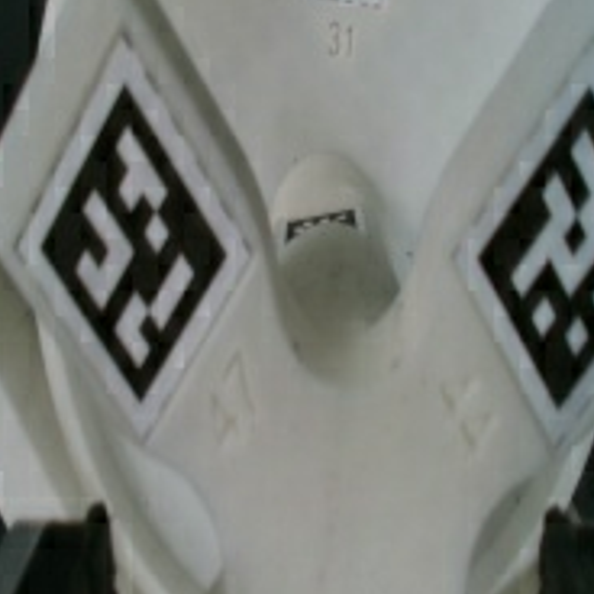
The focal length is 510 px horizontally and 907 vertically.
Quick one: depth of the spot at (531, 230)? (in millimetres) Roughly is fine. Just the number.
Answer:
74
How far back from the lens is the spot at (456, 508)? (in millimetres) Roughly is fine. Just the number.
Answer:
82
In the actual world, the spot at (495, 321) is how far from the spot at (317, 350)? (in millimetres) Roughly is fine. Just the number.
Answer:
28
